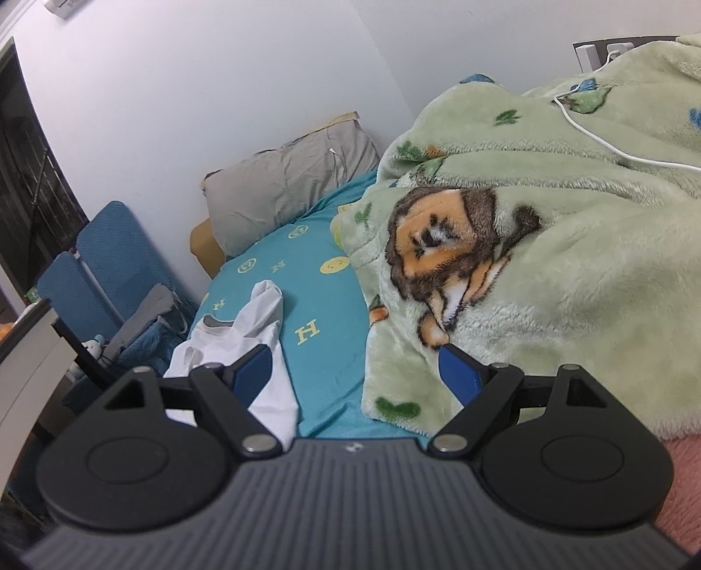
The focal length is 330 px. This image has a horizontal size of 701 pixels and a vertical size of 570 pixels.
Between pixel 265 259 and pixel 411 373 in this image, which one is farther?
pixel 265 259

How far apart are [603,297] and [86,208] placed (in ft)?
5.728

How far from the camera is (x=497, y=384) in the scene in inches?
3.11

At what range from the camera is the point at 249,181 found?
111.7 centimetres

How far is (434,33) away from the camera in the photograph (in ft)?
2.618

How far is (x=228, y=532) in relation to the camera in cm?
3.4

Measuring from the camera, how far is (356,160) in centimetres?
110.5

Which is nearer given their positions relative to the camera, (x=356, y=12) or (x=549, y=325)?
(x=549, y=325)

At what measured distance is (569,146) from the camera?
0.221 metres

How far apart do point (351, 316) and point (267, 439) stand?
1.514 feet

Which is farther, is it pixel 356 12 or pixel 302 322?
pixel 356 12

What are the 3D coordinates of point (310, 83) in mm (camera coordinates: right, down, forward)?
(-190, -784, 1190)

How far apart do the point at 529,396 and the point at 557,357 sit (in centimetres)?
10.3

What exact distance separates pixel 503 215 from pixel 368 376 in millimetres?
216

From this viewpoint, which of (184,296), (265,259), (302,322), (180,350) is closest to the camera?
(302,322)

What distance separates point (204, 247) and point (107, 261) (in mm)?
537

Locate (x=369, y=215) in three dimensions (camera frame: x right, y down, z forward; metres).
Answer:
(0.019, -0.077, 0.439)

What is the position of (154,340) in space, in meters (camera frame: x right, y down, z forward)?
(-0.711, 0.238, 0.977)

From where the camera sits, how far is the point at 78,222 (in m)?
1.143

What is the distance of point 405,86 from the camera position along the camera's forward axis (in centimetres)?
121.2

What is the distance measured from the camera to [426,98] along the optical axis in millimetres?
1130

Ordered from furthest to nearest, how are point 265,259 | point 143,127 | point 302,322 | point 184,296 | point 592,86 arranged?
point 184,296 → point 143,127 → point 265,259 → point 302,322 → point 592,86

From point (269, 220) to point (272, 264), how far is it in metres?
0.282
